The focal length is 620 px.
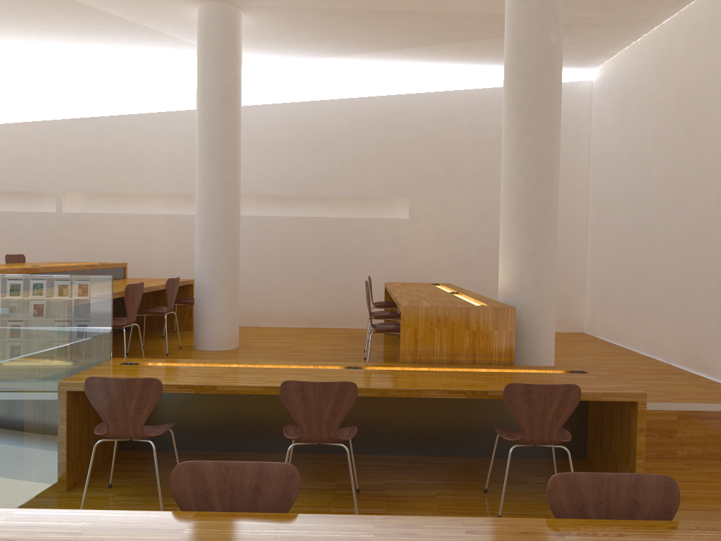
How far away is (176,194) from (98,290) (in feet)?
13.2

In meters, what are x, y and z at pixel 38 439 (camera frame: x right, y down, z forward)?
(-1.72, 0.90, 3.33)

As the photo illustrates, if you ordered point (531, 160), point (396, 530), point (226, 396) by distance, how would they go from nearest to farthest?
point (396, 530), point (226, 396), point (531, 160)

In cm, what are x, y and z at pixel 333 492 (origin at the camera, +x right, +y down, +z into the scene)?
(-15, 123, 346)

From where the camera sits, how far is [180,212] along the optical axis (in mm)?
7994

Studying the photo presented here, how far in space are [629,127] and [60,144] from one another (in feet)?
21.9

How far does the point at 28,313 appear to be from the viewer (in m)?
4.09

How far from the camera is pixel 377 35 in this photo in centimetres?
652

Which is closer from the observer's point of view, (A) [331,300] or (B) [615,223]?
(B) [615,223]

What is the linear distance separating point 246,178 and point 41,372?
4725 millimetres

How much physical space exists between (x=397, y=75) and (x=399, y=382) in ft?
17.4

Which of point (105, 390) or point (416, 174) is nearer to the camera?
point (105, 390)

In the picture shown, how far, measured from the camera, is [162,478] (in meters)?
3.62

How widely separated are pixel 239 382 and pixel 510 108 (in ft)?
9.21

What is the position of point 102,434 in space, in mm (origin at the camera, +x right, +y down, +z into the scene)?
(-1296, 822, 3136)

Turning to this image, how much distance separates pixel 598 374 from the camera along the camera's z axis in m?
3.86

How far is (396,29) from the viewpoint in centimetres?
632

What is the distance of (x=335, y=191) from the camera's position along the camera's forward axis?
7.76 metres

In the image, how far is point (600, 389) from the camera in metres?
3.42

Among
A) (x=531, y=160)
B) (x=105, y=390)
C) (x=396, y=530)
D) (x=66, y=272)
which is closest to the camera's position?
(x=396, y=530)

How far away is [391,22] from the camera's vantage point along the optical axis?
616cm

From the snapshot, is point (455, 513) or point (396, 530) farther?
point (455, 513)

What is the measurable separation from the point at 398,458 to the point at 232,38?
4.14 m
